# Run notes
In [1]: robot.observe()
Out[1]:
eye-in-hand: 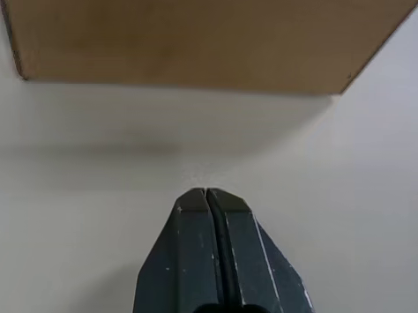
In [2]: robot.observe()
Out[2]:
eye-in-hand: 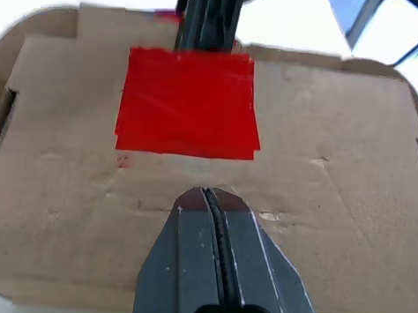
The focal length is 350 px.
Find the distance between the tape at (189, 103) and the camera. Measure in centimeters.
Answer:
around 12.5 centimetres
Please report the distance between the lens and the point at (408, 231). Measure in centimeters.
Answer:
around 11.1 centimetres
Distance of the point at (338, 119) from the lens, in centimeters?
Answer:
around 13.3 centimetres
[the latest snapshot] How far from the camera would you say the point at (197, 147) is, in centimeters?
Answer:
around 11.8 centimetres
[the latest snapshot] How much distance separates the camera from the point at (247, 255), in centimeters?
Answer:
around 6.6 centimetres
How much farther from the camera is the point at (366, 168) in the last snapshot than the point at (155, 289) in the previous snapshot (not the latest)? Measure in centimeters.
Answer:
6.3 centimetres
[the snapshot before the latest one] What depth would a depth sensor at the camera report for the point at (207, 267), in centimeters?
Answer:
around 6.1 centimetres
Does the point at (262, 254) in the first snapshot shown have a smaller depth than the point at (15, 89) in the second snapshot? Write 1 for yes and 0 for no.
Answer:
1
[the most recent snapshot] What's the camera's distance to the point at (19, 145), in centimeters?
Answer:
around 10.9 centimetres
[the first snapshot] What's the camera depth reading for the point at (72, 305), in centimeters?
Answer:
around 9.7 centimetres
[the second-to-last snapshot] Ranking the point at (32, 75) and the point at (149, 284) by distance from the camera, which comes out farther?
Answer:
the point at (32, 75)
